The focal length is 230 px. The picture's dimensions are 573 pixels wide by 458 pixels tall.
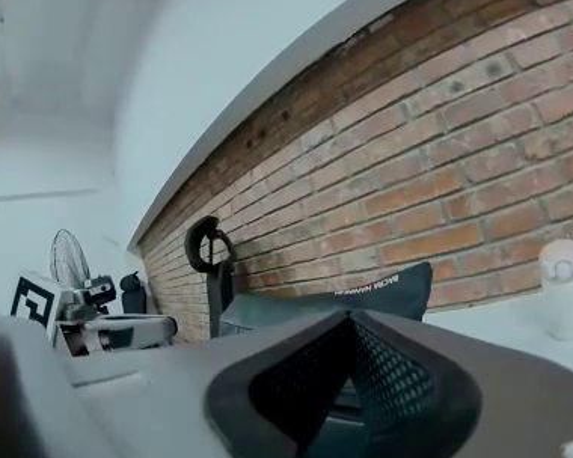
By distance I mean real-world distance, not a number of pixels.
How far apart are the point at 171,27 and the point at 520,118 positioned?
1.399m

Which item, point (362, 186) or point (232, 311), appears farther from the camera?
point (362, 186)

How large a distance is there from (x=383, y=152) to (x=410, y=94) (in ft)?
0.475

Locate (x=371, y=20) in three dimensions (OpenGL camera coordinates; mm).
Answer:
(159, 468, -360)

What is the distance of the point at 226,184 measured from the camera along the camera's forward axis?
92.4cm

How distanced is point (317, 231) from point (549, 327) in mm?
545

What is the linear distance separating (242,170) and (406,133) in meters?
0.598

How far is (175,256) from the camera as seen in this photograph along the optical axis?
1.539 metres

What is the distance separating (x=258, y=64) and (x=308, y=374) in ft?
2.048

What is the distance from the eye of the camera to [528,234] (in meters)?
0.264

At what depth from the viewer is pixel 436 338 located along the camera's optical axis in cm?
7.1

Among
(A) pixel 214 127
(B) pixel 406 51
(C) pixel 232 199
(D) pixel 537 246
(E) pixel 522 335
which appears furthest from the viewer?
(C) pixel 232 199

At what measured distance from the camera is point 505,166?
27.6cm

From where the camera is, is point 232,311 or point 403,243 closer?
point 232,311

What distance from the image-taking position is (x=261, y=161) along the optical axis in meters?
0.750

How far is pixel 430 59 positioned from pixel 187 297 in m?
1.710

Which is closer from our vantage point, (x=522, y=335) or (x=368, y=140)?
(x=522, y=335)

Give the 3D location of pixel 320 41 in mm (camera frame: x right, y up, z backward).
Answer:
(53, 429, -421)

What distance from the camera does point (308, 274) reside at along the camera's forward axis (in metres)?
0.680

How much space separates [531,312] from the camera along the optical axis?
233 mm

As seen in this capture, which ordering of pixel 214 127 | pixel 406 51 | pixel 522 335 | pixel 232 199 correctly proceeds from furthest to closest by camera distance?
pixel 232 199
pixel 214 127
pixel 406 51
pixel 522 335

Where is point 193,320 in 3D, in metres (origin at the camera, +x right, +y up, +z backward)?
(-0.637, -0.608, -1.532)

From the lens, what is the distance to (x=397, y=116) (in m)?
0.411
